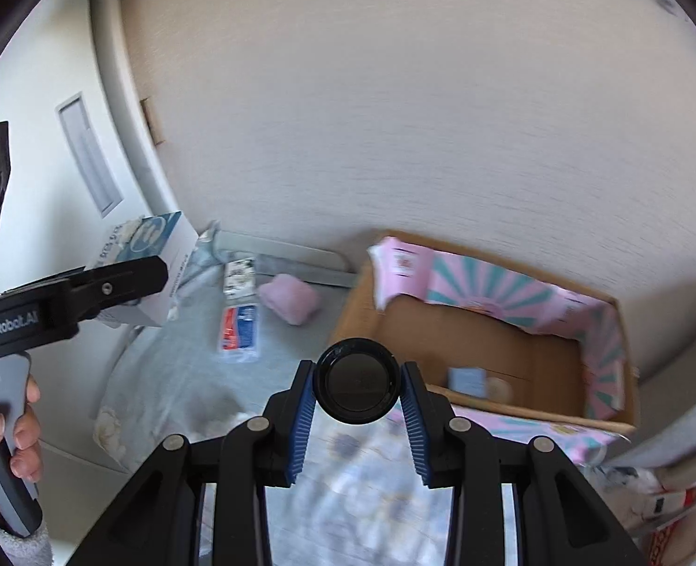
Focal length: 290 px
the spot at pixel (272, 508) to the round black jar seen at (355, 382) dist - 0.23 meters
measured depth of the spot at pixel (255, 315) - 0.37 meters
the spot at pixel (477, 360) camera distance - 0.30 meters
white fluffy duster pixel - Not visible
